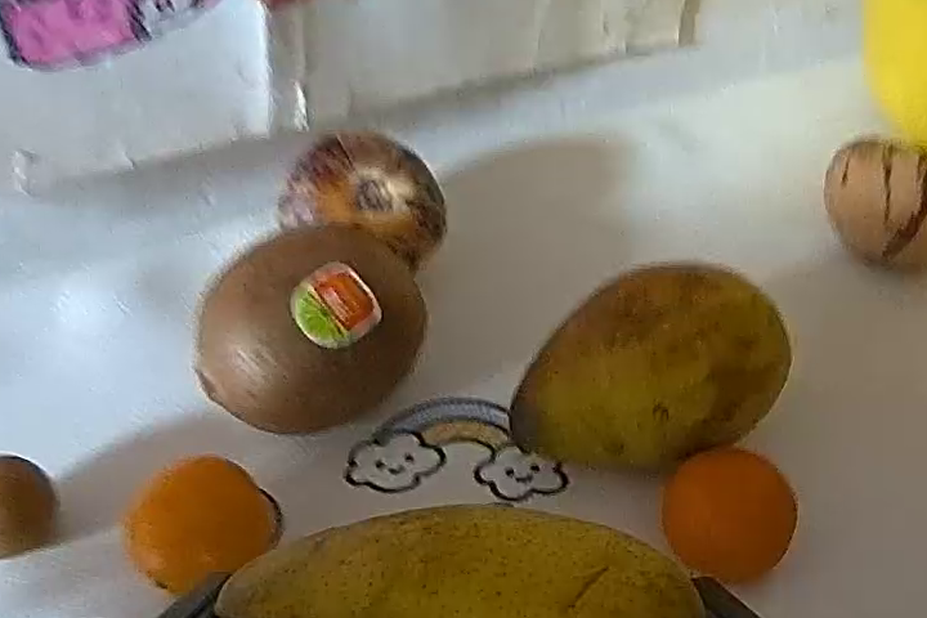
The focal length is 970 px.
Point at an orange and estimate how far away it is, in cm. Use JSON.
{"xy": [726, 509], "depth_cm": 22.1}
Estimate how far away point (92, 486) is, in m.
0.252
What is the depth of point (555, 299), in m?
0.313
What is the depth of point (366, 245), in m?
0.257
